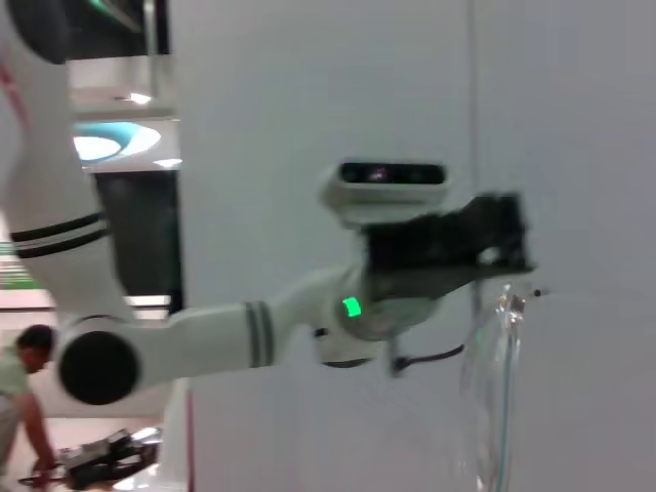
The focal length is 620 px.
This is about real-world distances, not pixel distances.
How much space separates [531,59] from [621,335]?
340mm

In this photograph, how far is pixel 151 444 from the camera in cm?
265.0

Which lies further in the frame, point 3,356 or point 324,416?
point 3,356

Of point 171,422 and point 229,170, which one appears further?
point 171,422

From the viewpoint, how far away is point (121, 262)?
15.255ft

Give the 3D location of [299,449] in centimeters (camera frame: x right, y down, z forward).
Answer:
(-4.4, 25.5, 78.9)

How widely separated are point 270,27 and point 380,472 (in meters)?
0.569

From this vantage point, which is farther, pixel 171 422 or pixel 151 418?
pixel 151 418

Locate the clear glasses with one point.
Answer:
[493,390]

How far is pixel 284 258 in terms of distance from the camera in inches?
30.85

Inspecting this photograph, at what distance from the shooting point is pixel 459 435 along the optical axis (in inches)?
30.04

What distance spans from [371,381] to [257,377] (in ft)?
0.476

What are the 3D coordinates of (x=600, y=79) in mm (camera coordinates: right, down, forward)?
(306, -195, 723)

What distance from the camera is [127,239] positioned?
4.612 m

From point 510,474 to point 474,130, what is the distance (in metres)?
0.417

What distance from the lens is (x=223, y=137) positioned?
78.8 cm

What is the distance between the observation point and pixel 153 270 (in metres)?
4.588

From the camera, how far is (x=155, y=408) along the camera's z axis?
346.7 cm
